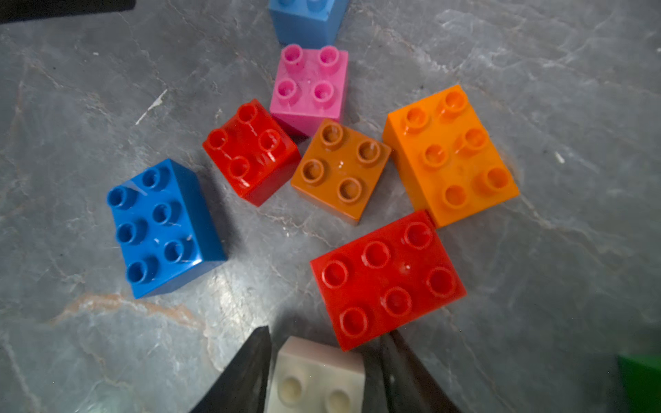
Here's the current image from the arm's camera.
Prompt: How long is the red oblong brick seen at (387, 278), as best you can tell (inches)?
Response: Roughly 1.8 inches at its longest.

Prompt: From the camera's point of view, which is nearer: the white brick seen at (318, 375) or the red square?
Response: The white brick is the nearer one.

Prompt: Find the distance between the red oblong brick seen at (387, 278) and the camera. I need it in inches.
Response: Its depth is about 3.3 inches.

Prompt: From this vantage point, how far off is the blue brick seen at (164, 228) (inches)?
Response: It's roughly 3.8 inches from the lens.

